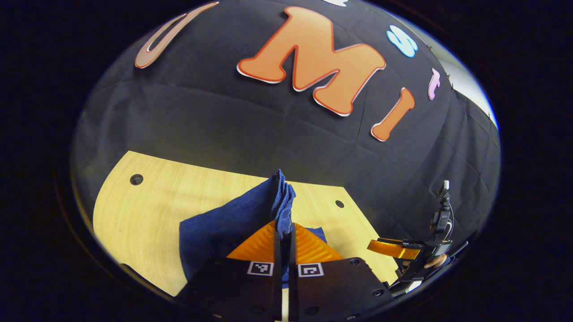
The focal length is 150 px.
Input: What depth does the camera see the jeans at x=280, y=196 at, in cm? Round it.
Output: 15 centimetres
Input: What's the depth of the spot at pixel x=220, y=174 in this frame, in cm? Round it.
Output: 47 centimetres
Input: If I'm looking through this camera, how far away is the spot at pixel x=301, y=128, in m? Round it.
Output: 0.41 metres
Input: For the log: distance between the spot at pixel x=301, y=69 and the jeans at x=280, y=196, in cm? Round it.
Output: 33 centimetres
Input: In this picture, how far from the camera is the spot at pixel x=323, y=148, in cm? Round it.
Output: 50 centimetres
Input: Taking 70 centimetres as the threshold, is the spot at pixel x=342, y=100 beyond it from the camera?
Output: no
